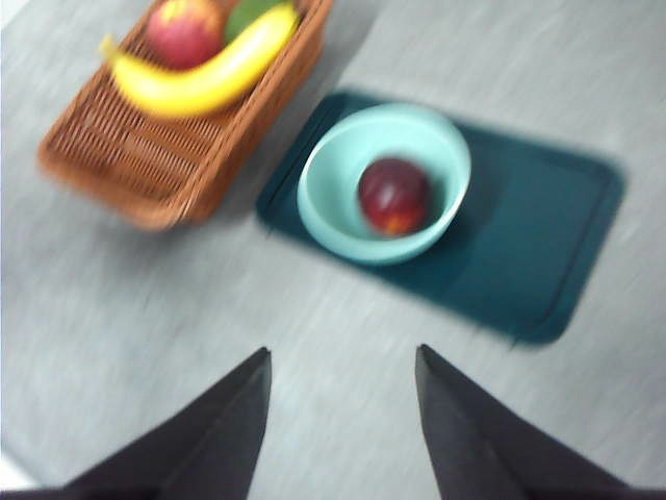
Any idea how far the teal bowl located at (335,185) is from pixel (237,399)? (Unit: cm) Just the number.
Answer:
29.4
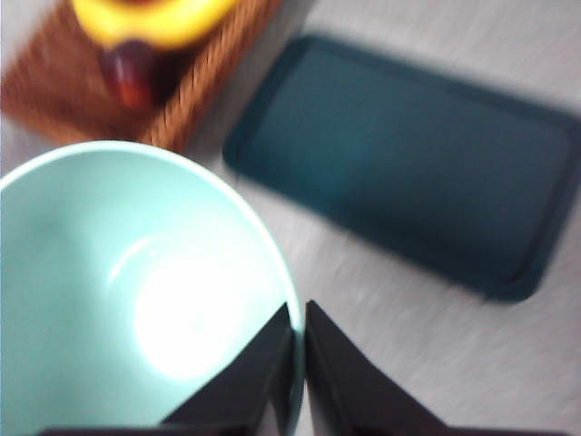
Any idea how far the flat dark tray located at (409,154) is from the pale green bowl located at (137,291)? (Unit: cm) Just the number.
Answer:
23.2
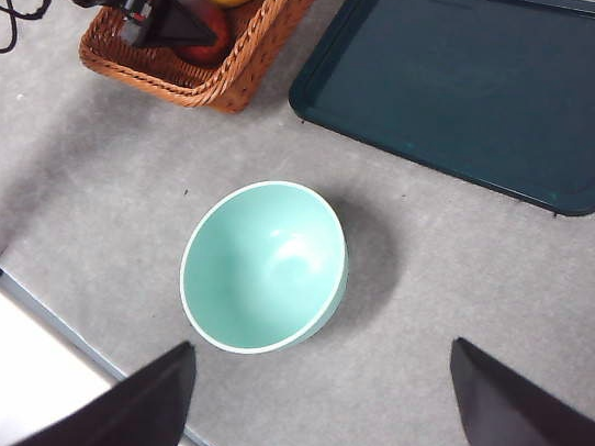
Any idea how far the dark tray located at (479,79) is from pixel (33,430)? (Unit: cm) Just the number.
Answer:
45.2
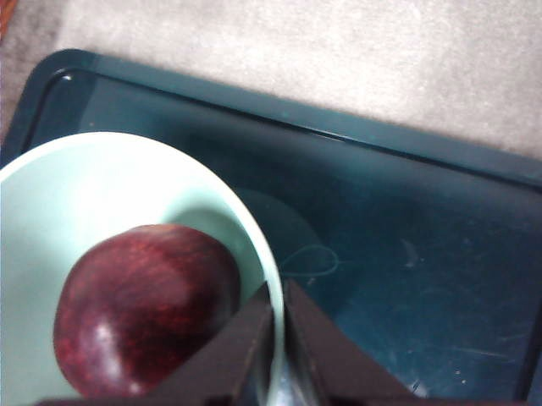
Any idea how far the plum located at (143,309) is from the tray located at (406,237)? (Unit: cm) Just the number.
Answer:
10.0
